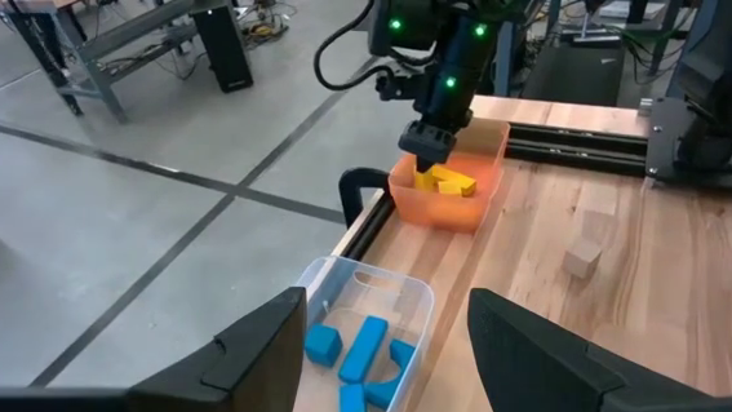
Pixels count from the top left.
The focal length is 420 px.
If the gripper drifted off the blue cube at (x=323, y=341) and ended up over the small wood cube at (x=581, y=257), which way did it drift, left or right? right
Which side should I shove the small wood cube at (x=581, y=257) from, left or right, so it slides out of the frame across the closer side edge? left
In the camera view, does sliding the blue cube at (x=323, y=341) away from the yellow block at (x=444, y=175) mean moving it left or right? left
